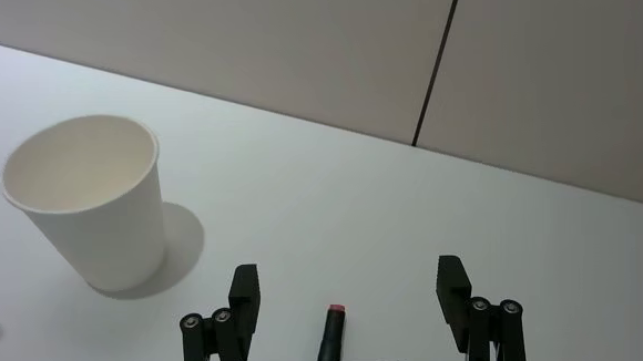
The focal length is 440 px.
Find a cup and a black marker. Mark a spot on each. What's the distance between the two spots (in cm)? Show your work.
Cup: at (82, 177), depth ≈ 31.6 cm
Black marker: at (332, 344), depth ≈ 30.3 cm
Difference across the image ≈ 21.6 cm
Depth difference = 31.6 - 30.3 = 1.3 cm
Straight-line distance = sqrt(difference across the image^2 + depth difference^2) = sqrt(21.6^2 + 1.3^2) = 21.6 cm
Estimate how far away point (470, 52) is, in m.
0.395
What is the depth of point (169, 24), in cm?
46.7
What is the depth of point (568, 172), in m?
0.449
